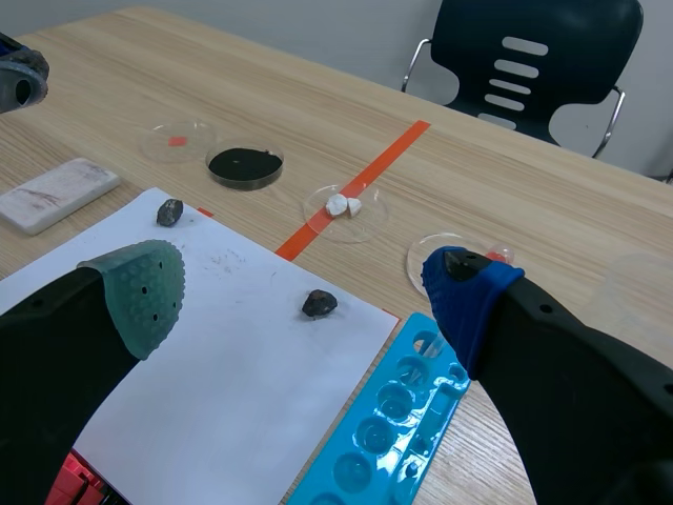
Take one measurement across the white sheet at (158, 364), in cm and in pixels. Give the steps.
Actual span ≈ 21.8 cm
Opposite edges: (93, 466), (241, 235)
Span in the image = √((241 - 93)² + (466 - 235)²) = 274 px
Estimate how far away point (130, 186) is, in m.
0.44
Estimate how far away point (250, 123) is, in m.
0.55
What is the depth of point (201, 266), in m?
0.38
